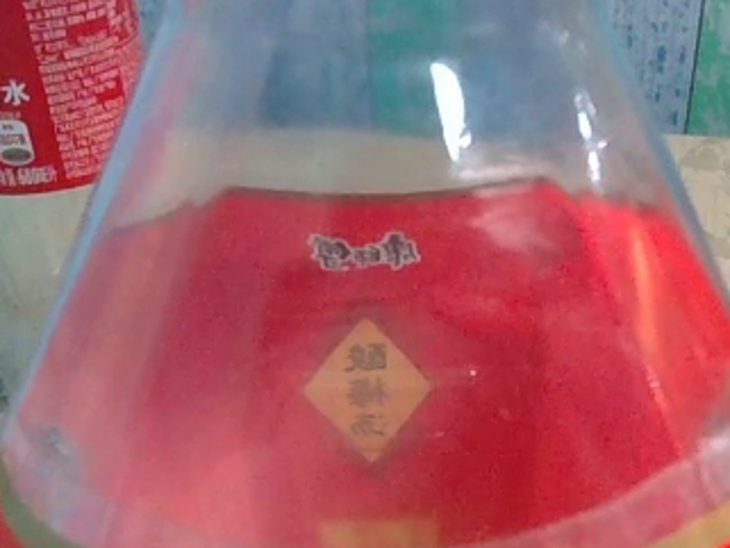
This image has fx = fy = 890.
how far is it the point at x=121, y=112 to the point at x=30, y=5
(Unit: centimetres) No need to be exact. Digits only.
4
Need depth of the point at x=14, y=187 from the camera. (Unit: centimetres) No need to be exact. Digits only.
27
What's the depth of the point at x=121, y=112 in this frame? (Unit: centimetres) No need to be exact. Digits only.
28
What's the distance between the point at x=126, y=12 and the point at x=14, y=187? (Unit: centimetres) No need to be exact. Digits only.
6
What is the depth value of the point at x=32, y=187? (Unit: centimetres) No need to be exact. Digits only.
27
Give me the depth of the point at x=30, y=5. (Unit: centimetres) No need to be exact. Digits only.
25
